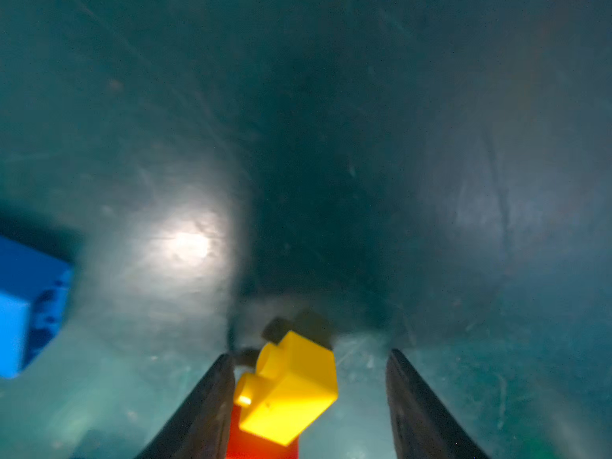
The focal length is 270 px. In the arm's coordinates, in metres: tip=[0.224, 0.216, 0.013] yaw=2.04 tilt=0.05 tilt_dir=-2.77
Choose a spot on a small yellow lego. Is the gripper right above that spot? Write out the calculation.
Small yellow lego: at (282, 395)
Where the gripper would land: (299, 370)
Gap right in the picture: about -0.005 m
Gap up in the picture: about 0.005 m, after correcting for the viewing angle (in raw pixels, the point is below the landing spot)
Picture right, in the arm's axes = (cos(yaw), sin(yaw)) = (cos(2.04), sin(2.04)) = (-0.452, 0.892)
Picture up, in the arm's axes = (-sin(yaw), cos(yaw)) = (-0.892, -0.452)
Move = gap right * picture right + gap up * picture up = -0.005 * (-0.452, 0.892) + 0.005 * (-0.892, -0.452) = (-0.002, -0.007) m
Goal = tip + move = (0.224, 0.216) + (-0.002, -0.007) = (0.222, 0.209) m
Distance to move = sqrt((-0.002)^2 + (-0.007)^2) = 0.007 m
Lined up (within 0.02 m)? 0.007 < 0.02, so yes
